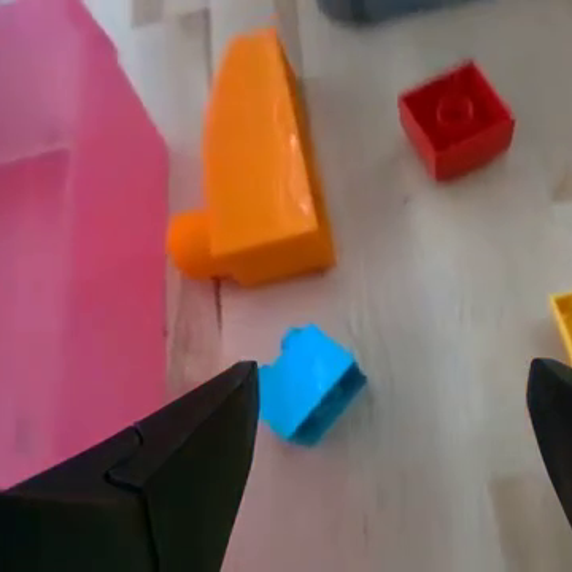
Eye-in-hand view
Which horizontal direction in the frame leads the small blue brick near (310, 382) to the small red brick near (456, 118)? -> right
For the gripper to line itself up with the orange wedge-shaped brick near (259, 166), does it need to move left or right? -> left
Gripper should approach the orange wedge-shaped brick near (259, 166). Up or down in the image? -> up
